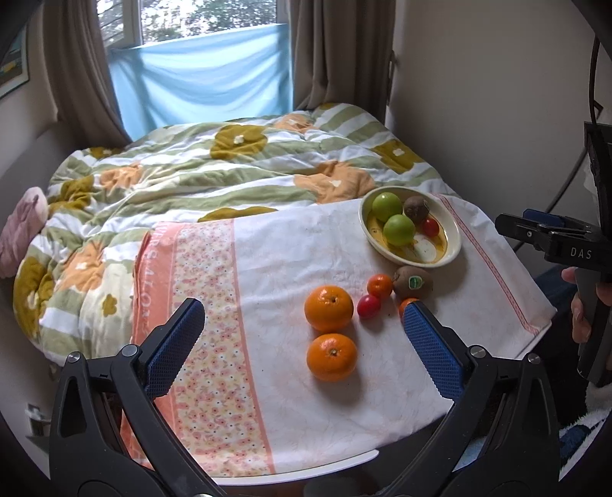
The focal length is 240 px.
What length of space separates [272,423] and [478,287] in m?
0.386

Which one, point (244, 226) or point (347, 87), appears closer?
point (244, 226)

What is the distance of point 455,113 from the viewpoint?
2.727 ft

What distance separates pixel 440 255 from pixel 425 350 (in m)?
0.338

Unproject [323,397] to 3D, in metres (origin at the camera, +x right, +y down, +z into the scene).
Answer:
(0.022, 0.193, 0.228)

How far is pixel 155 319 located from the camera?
280 mm

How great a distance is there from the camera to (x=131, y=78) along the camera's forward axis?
0.914 meters

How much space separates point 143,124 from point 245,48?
2.682 ft

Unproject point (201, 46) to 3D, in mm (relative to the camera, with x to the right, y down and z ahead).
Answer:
(-614, -1114, 963)

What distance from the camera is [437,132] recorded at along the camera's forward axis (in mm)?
995

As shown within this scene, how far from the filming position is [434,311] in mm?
302

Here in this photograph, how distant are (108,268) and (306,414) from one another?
0.708 m

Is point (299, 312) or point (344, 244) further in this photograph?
point (344, 244)

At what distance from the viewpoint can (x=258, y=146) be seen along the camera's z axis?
2.896 ft

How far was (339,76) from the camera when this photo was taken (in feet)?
3.470

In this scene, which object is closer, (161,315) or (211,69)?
(161,315)

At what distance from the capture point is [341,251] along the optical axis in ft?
1.241
